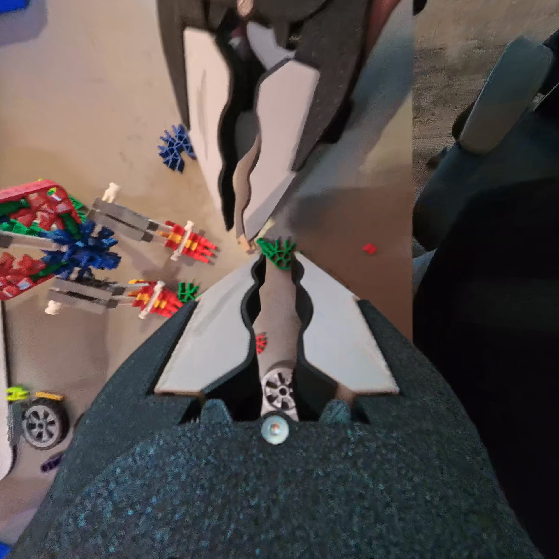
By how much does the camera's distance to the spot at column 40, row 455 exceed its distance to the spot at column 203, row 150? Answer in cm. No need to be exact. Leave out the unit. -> 9
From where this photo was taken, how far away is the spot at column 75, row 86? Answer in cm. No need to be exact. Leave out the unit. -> 21
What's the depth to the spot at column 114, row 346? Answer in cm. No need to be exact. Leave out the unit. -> 21
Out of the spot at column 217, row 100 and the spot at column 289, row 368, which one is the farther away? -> spot at column 289, row 368
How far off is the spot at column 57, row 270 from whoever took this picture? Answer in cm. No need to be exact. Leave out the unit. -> 13
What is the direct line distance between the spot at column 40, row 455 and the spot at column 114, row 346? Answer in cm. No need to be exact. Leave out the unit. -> 13
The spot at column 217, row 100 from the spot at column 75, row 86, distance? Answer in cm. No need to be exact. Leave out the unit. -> 20
